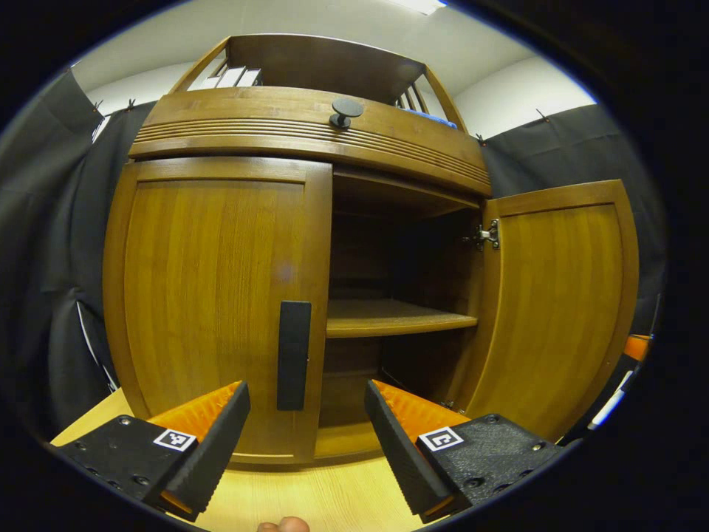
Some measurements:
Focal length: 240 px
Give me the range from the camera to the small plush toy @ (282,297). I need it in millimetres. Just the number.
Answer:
Not in frame
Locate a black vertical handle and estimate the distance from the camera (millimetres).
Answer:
(294,355), 213 millimeters
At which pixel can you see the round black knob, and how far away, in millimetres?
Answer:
(346,111), 227 millimeters
